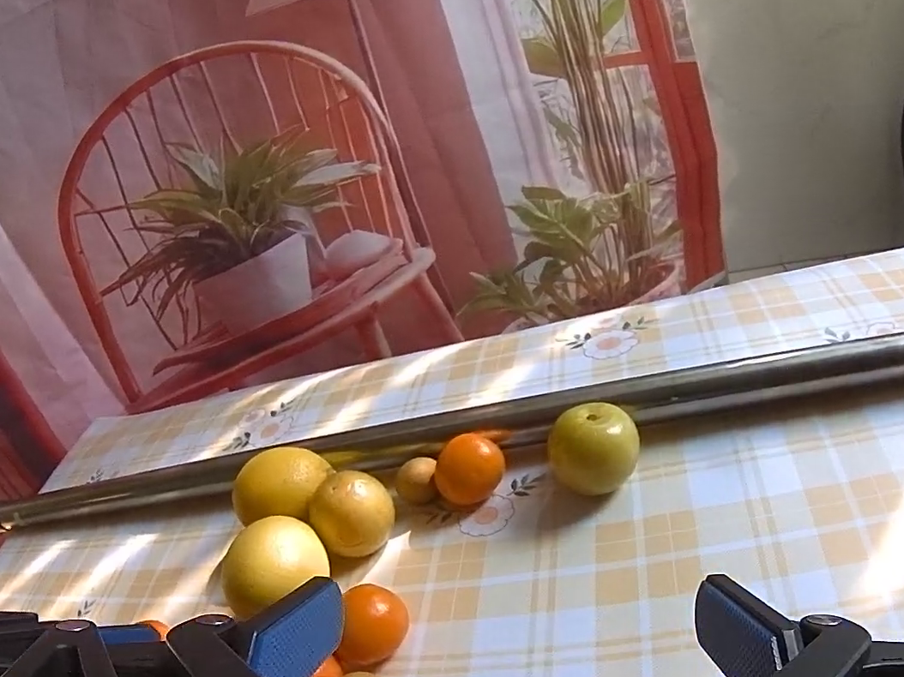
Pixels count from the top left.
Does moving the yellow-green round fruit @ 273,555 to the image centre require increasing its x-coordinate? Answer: Yes
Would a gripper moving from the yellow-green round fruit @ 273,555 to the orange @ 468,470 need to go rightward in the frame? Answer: Yes
